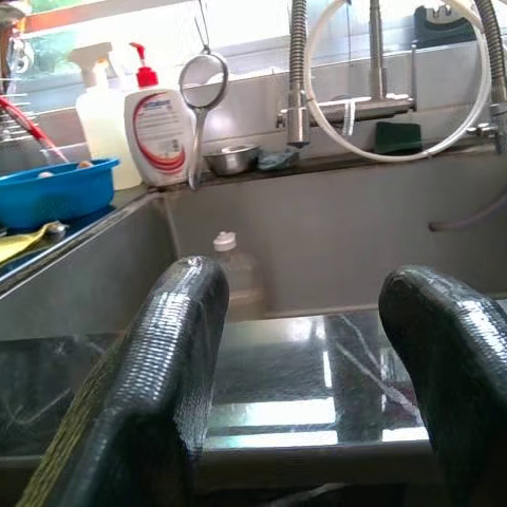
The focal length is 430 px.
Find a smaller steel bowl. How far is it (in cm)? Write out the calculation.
Pixel: (238, 158)
Edge pixels: (209, 165), (258, 155)
Size in the image = √((258 − 209)² + (165 − 155)²) = 50 px
True size ≈ 7.0 cm
Depth = focal length × true size / size in the image = 430 × 7.0 / 50 = 60.2 cm
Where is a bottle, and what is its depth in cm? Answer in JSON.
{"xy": [99, 106], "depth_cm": 59.6}
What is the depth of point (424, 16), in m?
0.602
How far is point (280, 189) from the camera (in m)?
0.592
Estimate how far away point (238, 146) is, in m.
0.636
